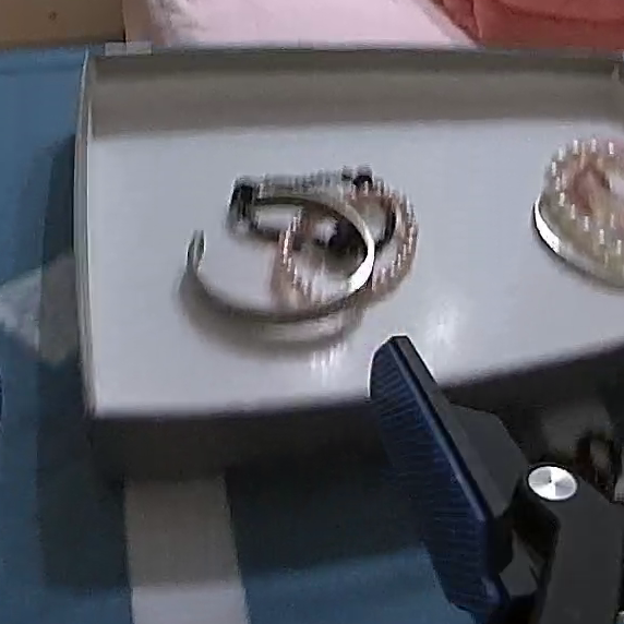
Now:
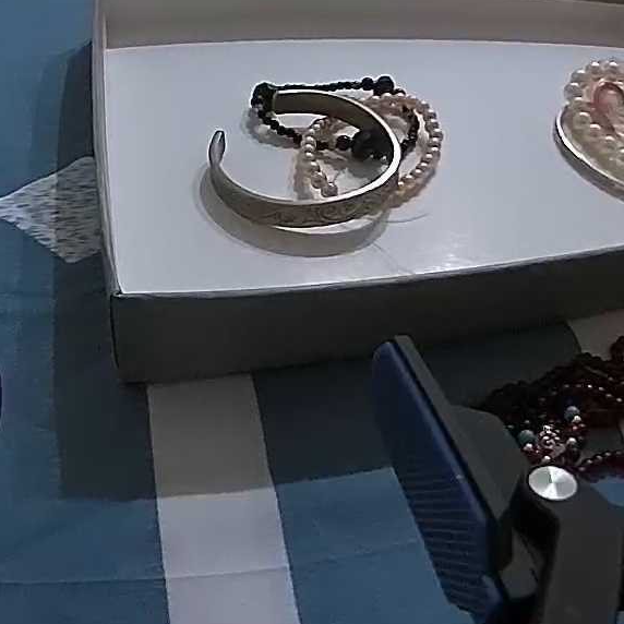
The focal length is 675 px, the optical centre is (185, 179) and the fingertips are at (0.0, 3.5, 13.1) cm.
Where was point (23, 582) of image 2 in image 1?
out of view
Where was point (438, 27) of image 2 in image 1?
[420, 109]
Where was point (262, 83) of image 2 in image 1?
[242, 181]
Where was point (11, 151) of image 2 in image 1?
out of view
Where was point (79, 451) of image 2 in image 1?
[60, 545]
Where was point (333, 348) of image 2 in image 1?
[304, 444]
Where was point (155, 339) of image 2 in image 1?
[132, 437]
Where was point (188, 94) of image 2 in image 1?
[170, 187]
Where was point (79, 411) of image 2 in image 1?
[60, 509]
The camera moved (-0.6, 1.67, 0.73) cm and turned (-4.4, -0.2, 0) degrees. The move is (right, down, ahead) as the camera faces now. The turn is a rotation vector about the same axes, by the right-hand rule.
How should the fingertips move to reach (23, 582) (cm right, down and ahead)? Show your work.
Same point in image 1: out of view, so can't triangulate
Depth ~ 12.4 cm
Right of the camera ~ -3.5 cm
Down from the camera ~ 8.7 cm
Offset = (right, down, depth) - fingertips = (-3.5, 8.7, 12.4) - (0.0, 3.5, 13.1) = (-3.5, 5.2, -0.7) cm
Is that point where the fingertips would close? no
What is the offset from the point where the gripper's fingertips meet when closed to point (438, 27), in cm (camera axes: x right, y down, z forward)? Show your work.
Same point in image 1: (420, 109)
Lens distortion: too large to triangulate
Depth ~ 32.4 cm
Right of the camera ~ 13.0 cm
Down from the camera ~ -7.8 cm
Offset = (right, down, depth) - fingertips = (13.0, -7.8, 32.4) - (0.0, 3.5, 13.1) = (13.0, -11.3, 19.3) cm
Is that point where the fingertips would close? no
